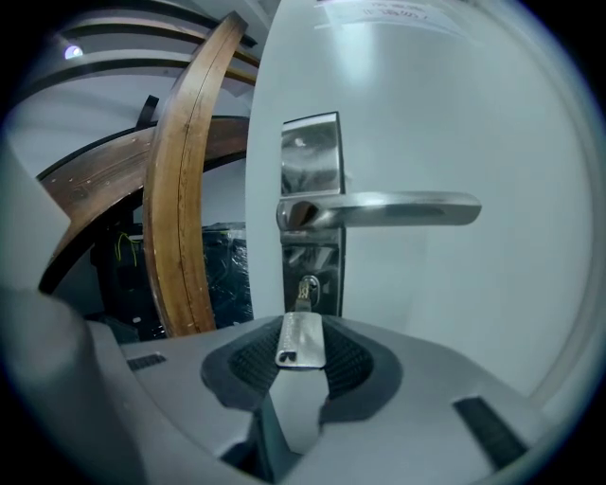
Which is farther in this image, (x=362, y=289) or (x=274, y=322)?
(x=362, y=289)

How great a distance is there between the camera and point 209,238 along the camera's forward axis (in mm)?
774

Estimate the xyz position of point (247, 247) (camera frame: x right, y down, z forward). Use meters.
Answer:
(-0.076, 0.005, 0.184)

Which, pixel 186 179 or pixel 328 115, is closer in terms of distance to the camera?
pixel 328 115

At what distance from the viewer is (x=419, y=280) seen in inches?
4.55

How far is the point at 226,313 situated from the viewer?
0.840 m

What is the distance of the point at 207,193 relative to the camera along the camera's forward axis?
2138mm

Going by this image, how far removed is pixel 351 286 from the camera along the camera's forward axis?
0.140 meters

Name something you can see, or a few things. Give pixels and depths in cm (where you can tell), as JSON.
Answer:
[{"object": "handle", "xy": [398, 209], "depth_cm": 6.5}, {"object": "keyhole", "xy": [308, 287]}, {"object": "flat silver key", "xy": [300, 338], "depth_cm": 8.6}]

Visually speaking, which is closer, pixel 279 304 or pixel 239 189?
pixel 279 304

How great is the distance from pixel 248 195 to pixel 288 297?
138 millimetres

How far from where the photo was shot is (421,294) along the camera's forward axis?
0.116m

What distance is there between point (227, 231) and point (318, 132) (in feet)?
2.490

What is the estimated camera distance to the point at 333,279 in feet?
0.459

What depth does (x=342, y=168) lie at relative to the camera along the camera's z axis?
0.423 feet

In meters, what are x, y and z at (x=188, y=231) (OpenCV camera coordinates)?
(-0.333, -0.036, 0.347)

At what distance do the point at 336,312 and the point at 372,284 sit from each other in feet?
0.156

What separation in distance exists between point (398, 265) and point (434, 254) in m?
0.038
